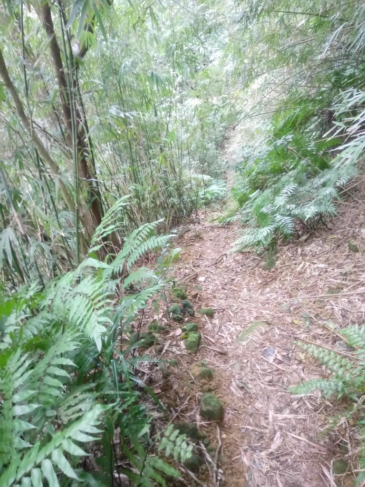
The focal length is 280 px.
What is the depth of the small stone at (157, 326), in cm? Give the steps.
Endpoints: (148, 325), (168, 328)
Actual span ≈ 11.6 cm
Apparent span = √((168 − 148)² + (328 − 325)²) = 20 px
Distance from the camera = focal length × actual span ÷ apparent span = 280 × 11.6 ÷ 20 = 162.4 cm
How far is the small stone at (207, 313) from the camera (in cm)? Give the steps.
Endpoints: (198, 310), (213, 316)
Actual span ≈ 10.4 cm
Apparent span = √((213 − 198)² + (316 − 310)²) = 16 px
Distance from the camera = focal length × actual span ÷ apparent span = 280 × 10.4 ÷ 16 = 182.0 cm
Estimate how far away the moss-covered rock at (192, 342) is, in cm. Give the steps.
Endpoints: (192, 331), (192, 353)
Actual span ≈ 11.4 cm
Apparent span = 353 − 331 = 22 px
Distance from the camera = focal length × actual span ÷ apparent span = 280 × 11.4 ÷ 22 = 145.1 cm
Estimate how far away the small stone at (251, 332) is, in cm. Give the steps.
Endpoints: (236, 341), (265, 322)
Actual span ≈ 19.7 cm
Apparent span = √((265 − 236)² + (341 − 322)²) = 35 px
Distance from the camera = focal length × actual span ÷ apparent span = 280 × 19.7 ÷ 35 = 157.6 cm
